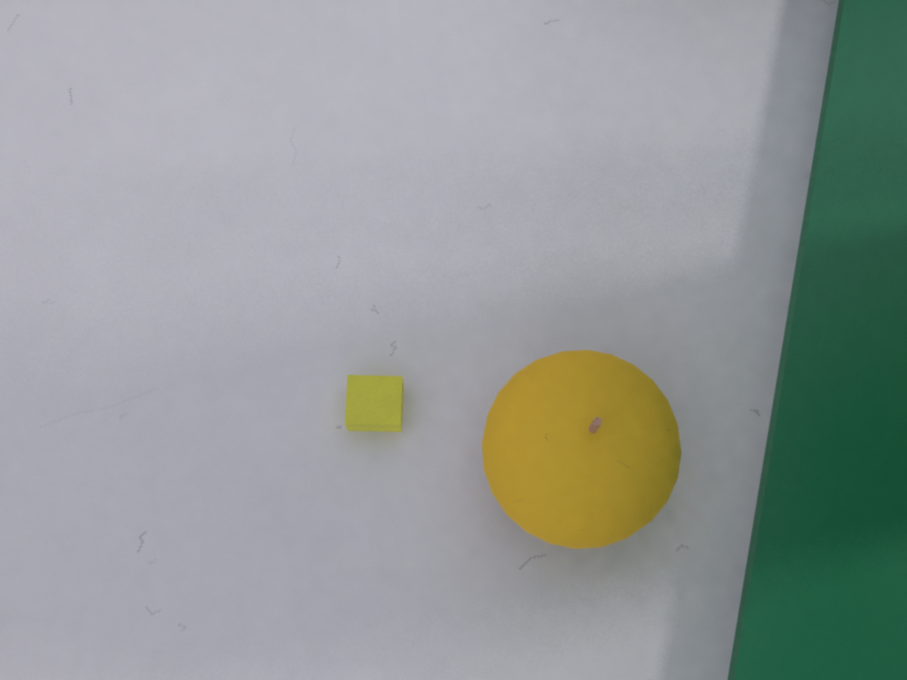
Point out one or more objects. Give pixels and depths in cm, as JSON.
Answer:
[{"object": "block", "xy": [374, 403], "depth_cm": 35.5}]

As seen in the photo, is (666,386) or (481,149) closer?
(666,386)

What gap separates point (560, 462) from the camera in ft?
1.00

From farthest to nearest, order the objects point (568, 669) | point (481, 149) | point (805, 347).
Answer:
1. point (481, 149)
2. point (805, 347)
3. point (568, 669)

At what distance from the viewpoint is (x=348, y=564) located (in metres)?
0.35

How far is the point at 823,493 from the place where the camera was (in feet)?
1.15

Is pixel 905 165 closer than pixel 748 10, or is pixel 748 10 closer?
pixel 905 165

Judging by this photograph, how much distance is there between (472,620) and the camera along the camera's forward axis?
1.136 ft

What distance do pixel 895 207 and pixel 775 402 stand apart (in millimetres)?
85

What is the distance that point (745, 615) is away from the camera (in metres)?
0.34

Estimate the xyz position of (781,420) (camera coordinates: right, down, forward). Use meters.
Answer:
(0.110, 0.027, 0.358)

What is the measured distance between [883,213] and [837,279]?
3.1 centimetres

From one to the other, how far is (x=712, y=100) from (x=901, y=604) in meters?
0.19

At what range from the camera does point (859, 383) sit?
0.36 m

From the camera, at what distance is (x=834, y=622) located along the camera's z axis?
339 mm

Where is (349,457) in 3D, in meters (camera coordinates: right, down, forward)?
(-0.035, 0.040, 0.361)

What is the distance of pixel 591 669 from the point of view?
13.47 inches

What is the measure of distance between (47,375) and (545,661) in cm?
19.4
